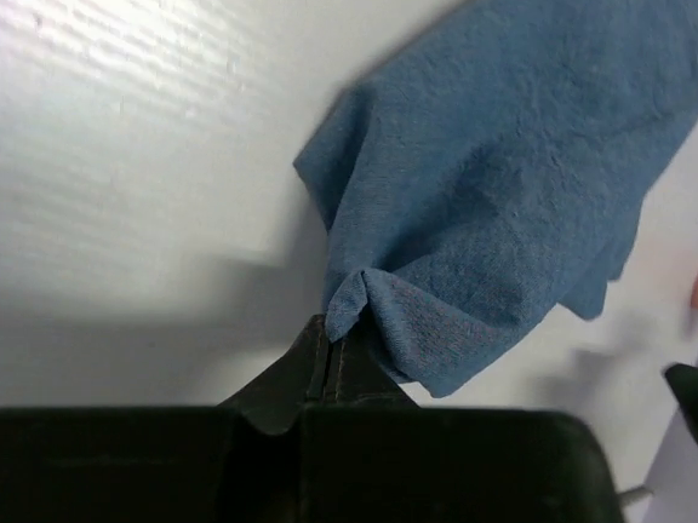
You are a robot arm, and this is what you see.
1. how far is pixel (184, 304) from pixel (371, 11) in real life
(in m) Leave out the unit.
0.123
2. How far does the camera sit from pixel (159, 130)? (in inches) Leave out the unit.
5.5
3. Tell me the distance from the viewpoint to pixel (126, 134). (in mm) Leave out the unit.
136
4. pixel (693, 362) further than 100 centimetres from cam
No.
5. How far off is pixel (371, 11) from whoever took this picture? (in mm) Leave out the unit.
173
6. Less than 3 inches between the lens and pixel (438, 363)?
No.
